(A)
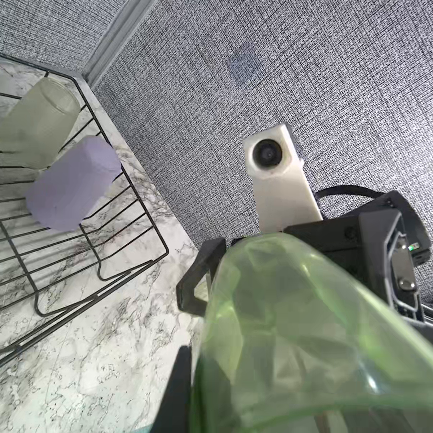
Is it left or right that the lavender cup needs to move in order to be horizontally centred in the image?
right
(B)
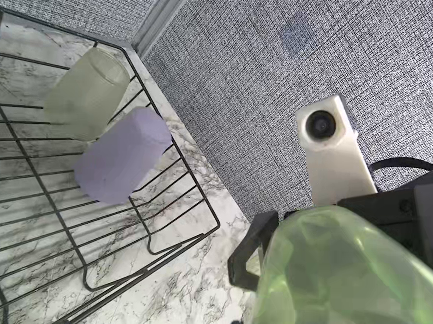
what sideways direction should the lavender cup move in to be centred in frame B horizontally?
right
